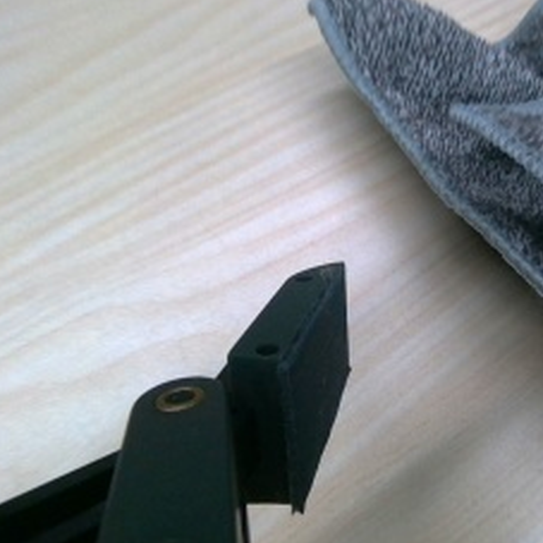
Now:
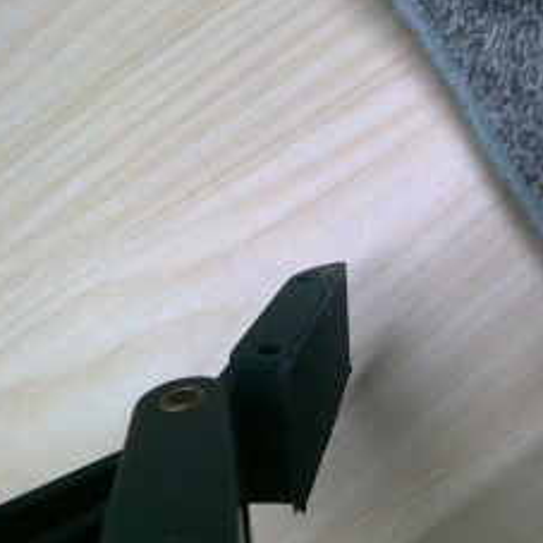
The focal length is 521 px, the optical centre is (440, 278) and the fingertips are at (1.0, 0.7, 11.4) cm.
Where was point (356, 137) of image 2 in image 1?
[327, 207]
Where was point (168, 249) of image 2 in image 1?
[164, 283]
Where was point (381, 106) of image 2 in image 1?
[347, 186]
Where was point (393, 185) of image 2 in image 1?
[356, 246]
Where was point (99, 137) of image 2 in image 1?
[101, 185]
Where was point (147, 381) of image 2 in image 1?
[145, 387]
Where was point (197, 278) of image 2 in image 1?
[190, 308]
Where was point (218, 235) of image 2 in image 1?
[210, 274]
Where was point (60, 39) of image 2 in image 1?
[66, 99]
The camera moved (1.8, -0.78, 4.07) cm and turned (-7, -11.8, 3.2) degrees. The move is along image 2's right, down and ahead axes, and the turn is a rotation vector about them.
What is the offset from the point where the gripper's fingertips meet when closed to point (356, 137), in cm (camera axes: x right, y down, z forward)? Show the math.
Match in image 1: (327, 207)
Lens distortion: small
Corrected for the turn = (327, 207) rotated by (7, 11.8, -3.2) degrees = (429, 147)
Shift in x = 429 − 356 = 73 px
Pixels from centre = 429 − 440 = -11 px
Depth = (focal length × move right − pixels from centre × move ahead) / shift = (521 × 1.8 − (-11) × 4.07) / 73 = (937.8 − (-44.77)) / 73 = 982.57 / 73 = 13.5 cm
Right of the camera = (x − centre x) × depth / focal length = (356 − 440) × 13.5 / 521 = -2.2 cm
Down from the camera = (y − centre y) × depth / focal length = (137 − 278) × 13.5 / 521 = -3.7 cm
From the fingertips = (right, down, depth) − fingertips = (-2.2, -3.7, 13.5) − (1.0, 0.7, 11.4) = (-3.2, -4.4, 2.1) cm
Is that point where the fingertips would close? no
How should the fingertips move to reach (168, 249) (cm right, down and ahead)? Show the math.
Match in image 1: (164, 283)
Lens distortion: small
Corrected for the turn = (164, 283) rotated by (7, 11.8, -3.2) degrees = (288, 233)
Shift in x = 288 − 168 = 120 px
Pixels from centre = 288 − 440 = -152 px
Depth = (focal length × move right − pixels from centre × move ahead) / shift = (521 × 1.8 − (-152) × 4.07) / 120 = (937.8 − (-618.64)) / 120 = 1556.44 / 120 = 13.0 cm
Right of the camera = (x − centre x) × depth / focal length = (168 − 440) × 13.0 / 521 = -6.8 cm
Down from the camera = (y − centre y) × depth / focal length = (249 − 278) × 13.0 / 521 = -0.7 cm
From the fingertips = (right, down, depth) − fingertips = (-6.8, -0.7, 13.0) − (1.0, 0.7, 11.4) = (-7.8, -1.4, 1.6) cm
Is that point where the fingertips would close? no
